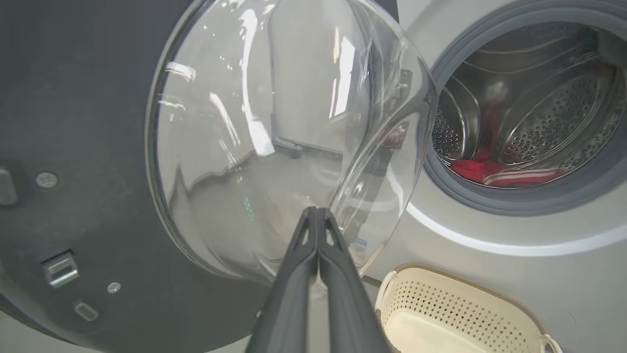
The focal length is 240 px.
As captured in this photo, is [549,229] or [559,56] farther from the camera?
[559,56]

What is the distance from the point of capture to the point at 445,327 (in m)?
0.519

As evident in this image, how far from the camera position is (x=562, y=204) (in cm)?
36.0

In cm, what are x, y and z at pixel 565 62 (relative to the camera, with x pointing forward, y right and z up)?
(47.2, 53.0, 27.5)

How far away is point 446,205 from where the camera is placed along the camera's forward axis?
452 millimetres

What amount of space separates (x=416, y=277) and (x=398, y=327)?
0.118 m

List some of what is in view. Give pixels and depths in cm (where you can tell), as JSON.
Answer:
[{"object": "glass bowl", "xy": [287, 176]}, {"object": "drum", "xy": [552, 121], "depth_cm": 53.4}]

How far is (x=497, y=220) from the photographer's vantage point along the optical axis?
418 millimetres

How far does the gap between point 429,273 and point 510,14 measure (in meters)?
0.452

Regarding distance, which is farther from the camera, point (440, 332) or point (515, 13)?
point (440, 332)

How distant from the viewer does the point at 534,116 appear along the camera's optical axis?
55.8 cm

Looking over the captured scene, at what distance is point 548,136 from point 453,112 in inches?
8.88

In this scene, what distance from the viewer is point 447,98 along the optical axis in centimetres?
66.4

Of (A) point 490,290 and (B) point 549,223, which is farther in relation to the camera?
(A) point 490,290

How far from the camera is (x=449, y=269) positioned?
488mm

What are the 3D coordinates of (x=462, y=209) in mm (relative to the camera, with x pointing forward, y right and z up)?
(439, 275, -33)

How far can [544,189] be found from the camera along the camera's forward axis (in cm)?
38.4

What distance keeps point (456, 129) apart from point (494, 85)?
0.465 feet
